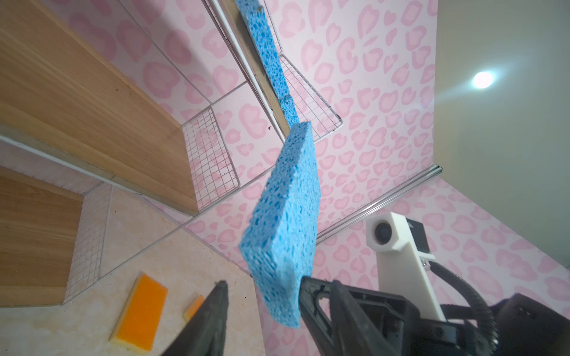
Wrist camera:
Operator: If a flash went off at the camera, which object would its light reach last, the blue sponge at x=278, y=244 or the orange sponge at x=133, y=334?
Robot: the orange sponge
Operator: Measuring x from the photo's centre, increasing to the right, is the orange sponge at x=133, y=334's horizontal error negative or positive?
Robot: negative
Operator: Is the blue sponge at x=278, y=244's pixel column index in the image lower than the orange sponge at x=133, y=334's?
Robot: no
